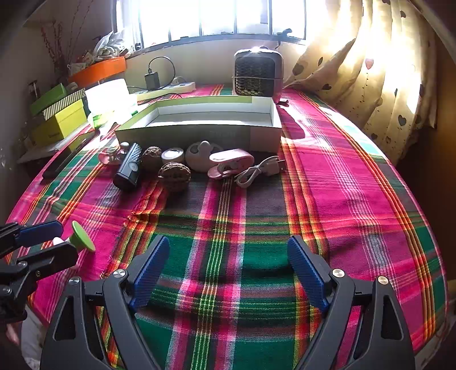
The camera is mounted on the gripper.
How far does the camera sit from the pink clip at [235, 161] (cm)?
17.4 cm
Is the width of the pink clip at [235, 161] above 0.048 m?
nope
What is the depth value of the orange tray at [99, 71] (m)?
0.428 m
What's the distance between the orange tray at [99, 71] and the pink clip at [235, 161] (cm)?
72.3 cm
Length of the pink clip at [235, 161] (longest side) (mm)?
45 mm
